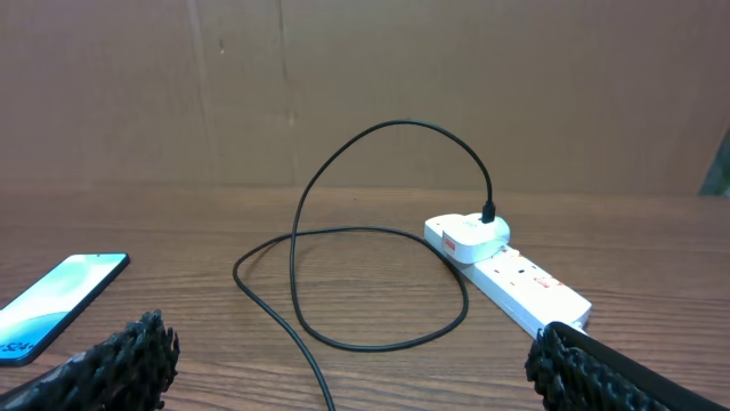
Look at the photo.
For alignment with the phone, is a rightward move of the end effector required?

No.

How far does the hand have to reach forward to get level with the phone in centimeters?

20.4 centimetres.

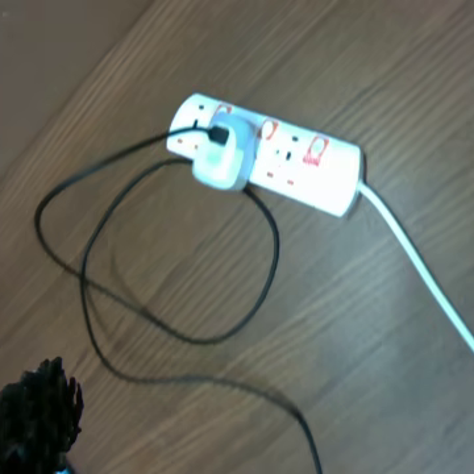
For alignment with the socket, is a rightward move of the end effector required?

Yes.

How far does the hand have to reach forward to get level with the socket in centimeters?

31.9 centimetres.

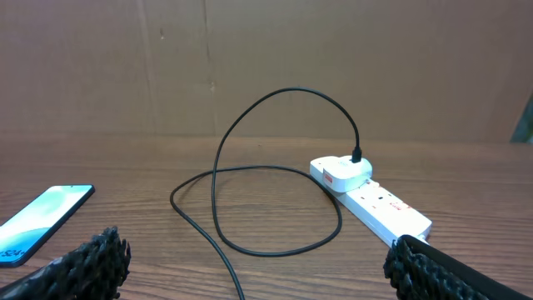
For alignment with the phone, is a rightward move of the end effector required?

No.

How far does the hand have to reach forward to get level with the phone in centimeters?

20.5 centimetres.

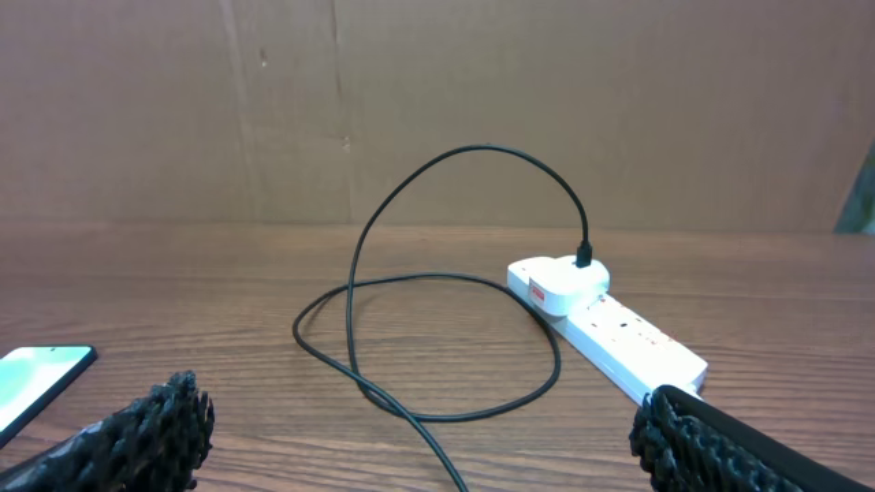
For alignment with the phone, is a rightward move of the end effector required?

No.

How far does the hand have to reach forward to get level with the phone in centimeters?

21.7 centimetres.

